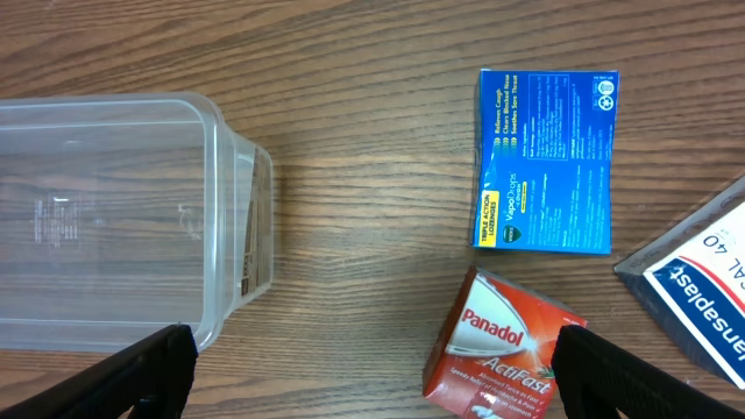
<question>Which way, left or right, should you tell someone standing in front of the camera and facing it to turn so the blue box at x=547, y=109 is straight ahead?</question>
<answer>left</answer>
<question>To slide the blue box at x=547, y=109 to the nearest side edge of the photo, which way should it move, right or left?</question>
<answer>right</answer>
